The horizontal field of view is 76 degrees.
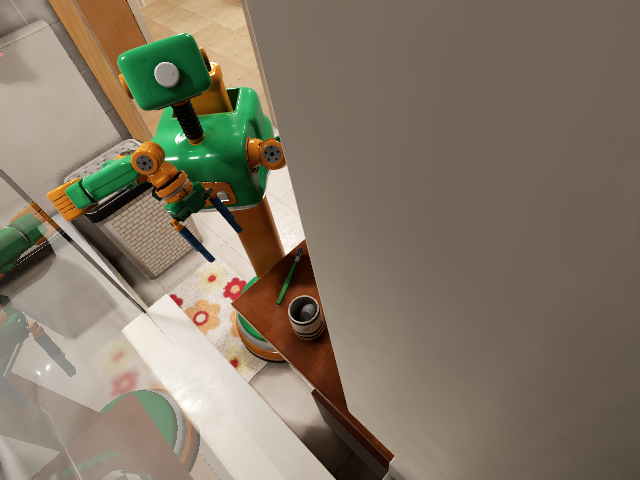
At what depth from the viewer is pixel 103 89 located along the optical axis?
1811 millimetres

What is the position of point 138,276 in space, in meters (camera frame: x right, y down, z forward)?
(-0.968, 0.195, 2.185)

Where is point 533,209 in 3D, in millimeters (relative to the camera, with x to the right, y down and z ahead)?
(37, -5, 70)

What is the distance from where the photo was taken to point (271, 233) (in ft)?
4.85

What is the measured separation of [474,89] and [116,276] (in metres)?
1.94

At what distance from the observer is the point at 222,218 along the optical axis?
7.740 feet

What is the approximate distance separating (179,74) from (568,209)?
0.81m

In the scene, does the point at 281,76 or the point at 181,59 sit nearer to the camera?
the point at 281,76

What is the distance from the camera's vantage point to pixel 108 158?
186.0cm

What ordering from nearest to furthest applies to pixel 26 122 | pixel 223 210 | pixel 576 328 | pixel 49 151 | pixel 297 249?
1. pixel 576 328
2. pixel 223 210
3. pixel 297 249
4. pixel 26 122
5. pixel 49 151

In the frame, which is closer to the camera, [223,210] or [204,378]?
[204,378]

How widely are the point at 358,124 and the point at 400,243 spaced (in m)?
0.04

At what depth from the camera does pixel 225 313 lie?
1.98 metres

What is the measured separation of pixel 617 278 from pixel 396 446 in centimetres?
29.1

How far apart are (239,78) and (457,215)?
11.271ft

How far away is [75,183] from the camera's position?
790mm

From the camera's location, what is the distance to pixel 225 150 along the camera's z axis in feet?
3.11

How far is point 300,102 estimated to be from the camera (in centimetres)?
10.2

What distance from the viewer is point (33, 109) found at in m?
1.61

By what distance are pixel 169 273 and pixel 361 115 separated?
224.5 centimetres

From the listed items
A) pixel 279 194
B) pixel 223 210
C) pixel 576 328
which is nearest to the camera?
pixel 576 328

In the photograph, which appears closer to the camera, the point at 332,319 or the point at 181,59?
the point at 332,319

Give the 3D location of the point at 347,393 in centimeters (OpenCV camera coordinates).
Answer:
(2.2, 12.0, 32.0)
